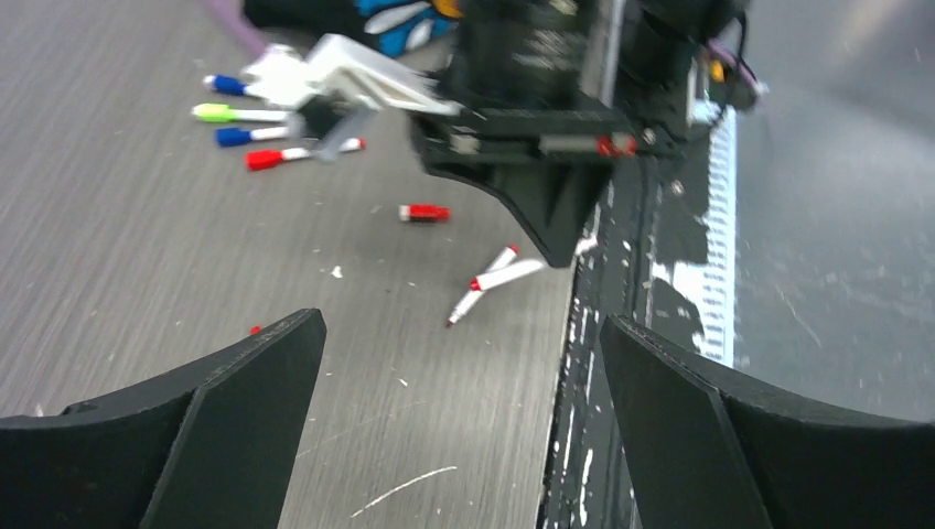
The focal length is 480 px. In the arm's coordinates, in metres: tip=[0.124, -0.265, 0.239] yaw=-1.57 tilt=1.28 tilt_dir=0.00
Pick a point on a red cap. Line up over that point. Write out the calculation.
Red cap: pixel (261, 160)
Where the gripper would land: (464, 411)
Offset right in the image ≈ -0.180 m
Offset up in the image ≈ 0.210 m
Image right, in the arm's axes = (cos(yaw), sin(yaw)) = (cos(-1.57), sin(-1.57)) = (0.001, -1.000)
Image up, in the arm's axes = (-sin(yaw), cos(yaw)) = (1.000, 0.001)
Move = offset right × image right + offset up × image up = -0.180 × (0.001, -1.000) + 0.210 × (1.000, 0.001) = (0.210, 0.180) m
Target = tip + move = (0.124, -0.265) + (0.210, 0.180) = (0.334, -0.085) m
Distance to move = √(0.210² + 0.180²) = 0.277 m
Lined up before the move (within 0.02 m)? 0.277 ≥ 0.02, so no
